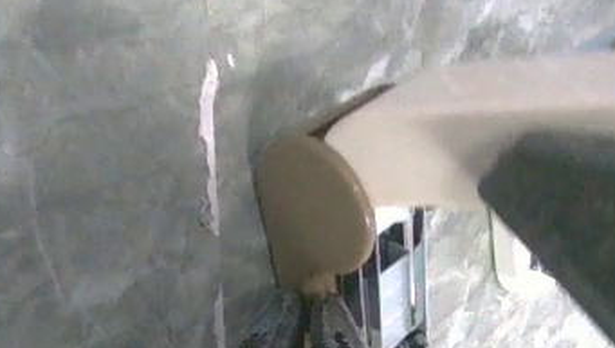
the point at (262, 267) z distance from camera: 149 millimeters
the point at (262, 192) camera depth: 141 millimeters
depth at the point at (18, 157): 113 millimeters
distance camera to the point at (612, 267): 91 millimeters
the point at (40, 168) depth value: 115 millimeters
the point at (18, 157) to the point at (262, 192) straight line: 44 millimeters
depth reading for the point at (350, 229): 125 millimeters
sensor-to-point at (345, 318) distance: 127 millimeters
